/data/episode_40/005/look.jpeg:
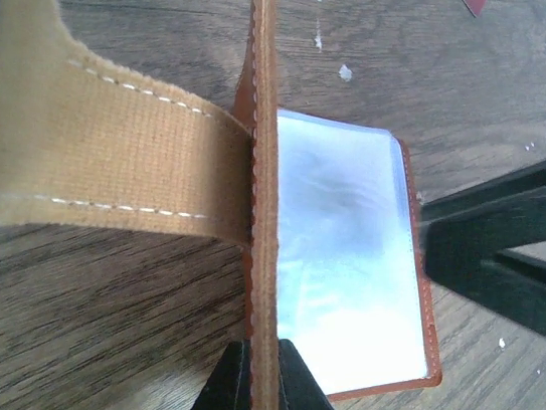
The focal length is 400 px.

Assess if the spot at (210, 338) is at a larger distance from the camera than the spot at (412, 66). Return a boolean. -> False
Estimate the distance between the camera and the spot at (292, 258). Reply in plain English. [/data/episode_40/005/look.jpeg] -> The camera sees the spot at (292, 258) at a depth of 136mm.
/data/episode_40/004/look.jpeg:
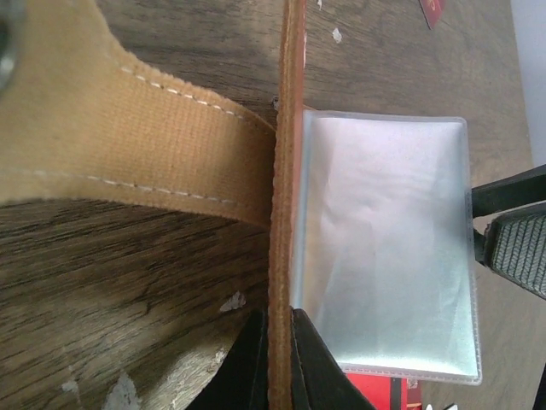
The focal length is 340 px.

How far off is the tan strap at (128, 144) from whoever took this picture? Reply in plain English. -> The tan strap at (128, 144) is at a depth of 77mm.
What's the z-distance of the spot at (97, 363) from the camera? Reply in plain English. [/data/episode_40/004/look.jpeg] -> The photo places the spot at (97, 363) at a depth of 80mm.
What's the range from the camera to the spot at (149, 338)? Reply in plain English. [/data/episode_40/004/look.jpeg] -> The camera sees the spot at (149, 338) at a depth of 89mm.
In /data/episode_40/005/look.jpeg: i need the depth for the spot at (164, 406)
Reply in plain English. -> The spot at (164, 406) appears at a camera distance of 105mm.
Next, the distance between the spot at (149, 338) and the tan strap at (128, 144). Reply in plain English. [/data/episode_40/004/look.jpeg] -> The spot at (149, 338) and the tan strap at (128, 144) are 51mm apart.
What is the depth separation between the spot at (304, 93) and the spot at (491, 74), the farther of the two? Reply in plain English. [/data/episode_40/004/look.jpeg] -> The spot at (491, 74) is more remote from the camera than the spot at (304, 93) by 231mm.
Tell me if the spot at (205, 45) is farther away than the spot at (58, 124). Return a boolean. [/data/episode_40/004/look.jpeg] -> True
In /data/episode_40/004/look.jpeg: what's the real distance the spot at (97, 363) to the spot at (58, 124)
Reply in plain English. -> Straight-line distance, the spot at (97, 363) to the spot at (58, 124): 56mm.
